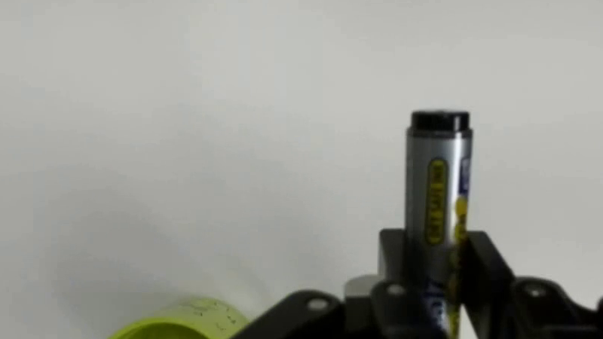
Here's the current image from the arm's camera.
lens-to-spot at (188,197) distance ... 15.8 inches.
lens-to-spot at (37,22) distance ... 16.5 inches.
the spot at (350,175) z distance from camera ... 15.6 inches.
